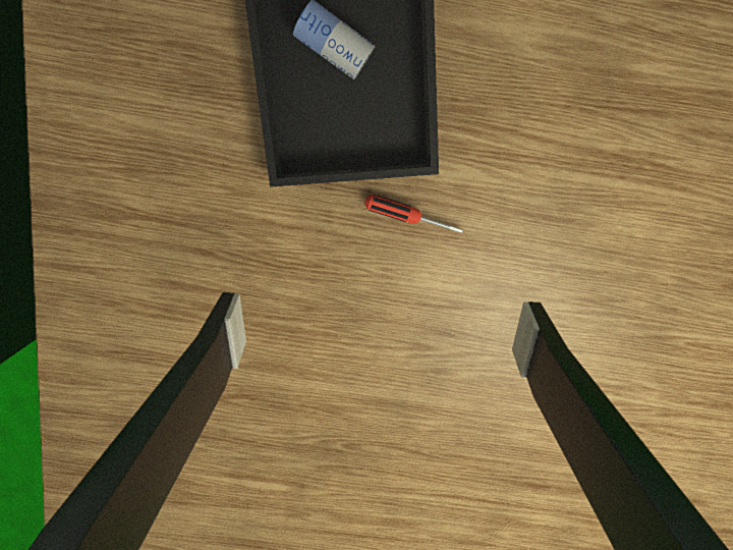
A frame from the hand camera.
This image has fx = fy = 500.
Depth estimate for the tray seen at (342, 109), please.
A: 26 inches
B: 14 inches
B
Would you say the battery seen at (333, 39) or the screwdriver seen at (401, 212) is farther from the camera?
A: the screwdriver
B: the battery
A
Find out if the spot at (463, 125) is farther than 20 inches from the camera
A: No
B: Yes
A
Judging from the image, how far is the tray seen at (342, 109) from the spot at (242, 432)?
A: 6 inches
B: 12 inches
B
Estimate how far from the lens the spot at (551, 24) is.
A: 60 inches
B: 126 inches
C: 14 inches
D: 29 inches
C
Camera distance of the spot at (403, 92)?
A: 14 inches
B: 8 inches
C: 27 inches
A
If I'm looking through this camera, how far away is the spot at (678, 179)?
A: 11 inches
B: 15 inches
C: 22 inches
B
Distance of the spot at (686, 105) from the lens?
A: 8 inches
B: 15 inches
B
